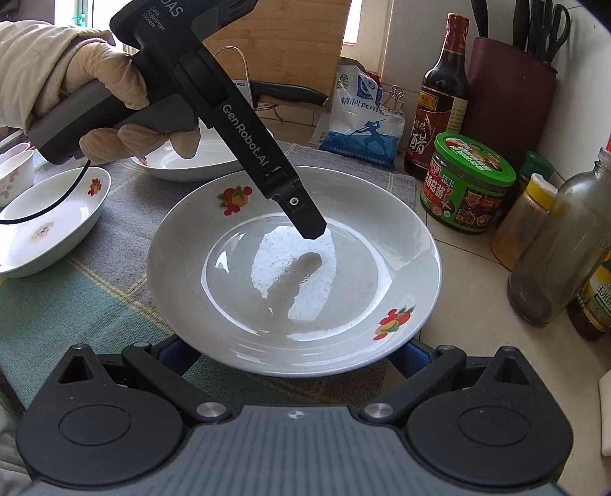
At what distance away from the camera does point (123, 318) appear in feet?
0.550

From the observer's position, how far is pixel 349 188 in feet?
0.676

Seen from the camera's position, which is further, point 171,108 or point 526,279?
point 526,279

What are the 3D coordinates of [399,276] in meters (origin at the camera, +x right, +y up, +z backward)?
(0.062, -0.009, -0.162)

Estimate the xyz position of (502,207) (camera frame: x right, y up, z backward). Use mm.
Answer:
(236, 62, -257)

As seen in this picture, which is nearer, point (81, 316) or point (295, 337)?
point (295, 337)

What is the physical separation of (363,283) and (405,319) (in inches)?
1.77

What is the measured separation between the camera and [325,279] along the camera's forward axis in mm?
170

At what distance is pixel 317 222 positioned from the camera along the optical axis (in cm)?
15.5

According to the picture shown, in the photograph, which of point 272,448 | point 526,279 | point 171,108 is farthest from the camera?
point 526,279

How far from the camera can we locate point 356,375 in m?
0.154

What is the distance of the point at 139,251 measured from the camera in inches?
8.43

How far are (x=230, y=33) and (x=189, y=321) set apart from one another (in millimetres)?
494

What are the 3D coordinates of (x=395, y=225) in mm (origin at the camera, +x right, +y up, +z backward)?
(68, 24, -183)

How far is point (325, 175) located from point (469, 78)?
0.893 ft

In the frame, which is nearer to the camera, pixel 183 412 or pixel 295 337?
pixel 183 412

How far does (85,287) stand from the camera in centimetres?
18.2

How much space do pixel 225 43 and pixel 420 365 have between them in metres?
0.532

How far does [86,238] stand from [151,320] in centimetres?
13.4

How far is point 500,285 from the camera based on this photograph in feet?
0.717

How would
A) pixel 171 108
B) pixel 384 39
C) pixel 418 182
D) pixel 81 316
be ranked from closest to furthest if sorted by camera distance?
pixel 171 108, pixel 81 316, pixel 418 182, pixel 384 39

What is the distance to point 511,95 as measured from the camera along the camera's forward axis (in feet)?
0.758

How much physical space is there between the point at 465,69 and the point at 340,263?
1.106 ft
